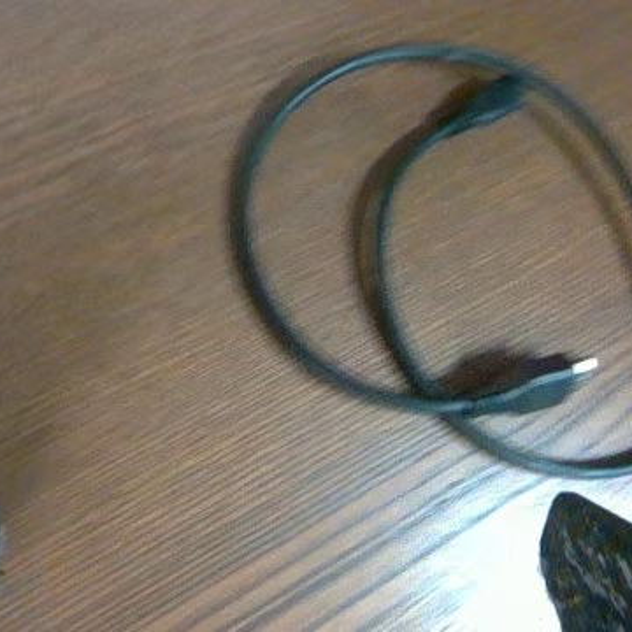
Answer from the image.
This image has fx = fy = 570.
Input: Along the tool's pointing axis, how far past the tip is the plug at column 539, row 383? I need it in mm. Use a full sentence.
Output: In the gripper's forward direction, the gap from the tips to the plug at column 539, row 383 measures 93 millimeters.
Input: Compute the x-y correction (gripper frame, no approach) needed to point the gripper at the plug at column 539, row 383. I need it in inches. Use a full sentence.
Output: The alignment correction needed for the plug at column 539, row 383 in the tool frame is 3.5 inches right and 1.3 inches down.
